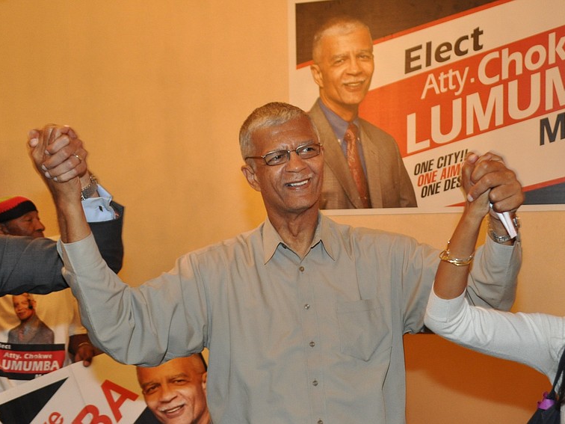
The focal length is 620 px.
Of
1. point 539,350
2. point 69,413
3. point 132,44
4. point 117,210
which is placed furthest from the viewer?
point 132,44

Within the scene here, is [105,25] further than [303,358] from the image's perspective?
Yes

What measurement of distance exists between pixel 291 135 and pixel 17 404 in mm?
1886

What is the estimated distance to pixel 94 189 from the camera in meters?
1.57

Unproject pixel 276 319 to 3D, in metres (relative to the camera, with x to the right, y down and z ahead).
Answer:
(-0.02, 0.31, 1.78)

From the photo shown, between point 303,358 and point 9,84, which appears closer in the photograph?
point 303,358

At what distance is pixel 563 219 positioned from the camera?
3088 mm

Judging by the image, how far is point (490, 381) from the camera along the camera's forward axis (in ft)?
10.5

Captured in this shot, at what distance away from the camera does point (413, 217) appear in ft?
10.9

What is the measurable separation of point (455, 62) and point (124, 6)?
6.40ft

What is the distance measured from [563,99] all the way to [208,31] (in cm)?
194

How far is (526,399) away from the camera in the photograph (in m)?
3.15

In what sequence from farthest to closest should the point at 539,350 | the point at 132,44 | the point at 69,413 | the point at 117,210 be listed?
1. the point at 132,44
2. the point at 69,413
3. the point at 117,210
4. the point at 539,350

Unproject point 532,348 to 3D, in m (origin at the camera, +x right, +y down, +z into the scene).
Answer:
(0.54, 0.29, 1.34)

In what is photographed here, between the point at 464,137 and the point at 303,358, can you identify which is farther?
the point at 464,137

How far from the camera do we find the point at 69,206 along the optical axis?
1.44 metres

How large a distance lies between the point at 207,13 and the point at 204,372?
1993mm

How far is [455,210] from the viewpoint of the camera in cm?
326

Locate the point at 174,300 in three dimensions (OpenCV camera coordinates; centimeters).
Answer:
(-30, 25, 175)

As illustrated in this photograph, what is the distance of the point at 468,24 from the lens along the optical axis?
126 inches

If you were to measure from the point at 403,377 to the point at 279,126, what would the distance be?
2.69ft

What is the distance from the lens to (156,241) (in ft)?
12.1

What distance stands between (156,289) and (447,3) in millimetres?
2297
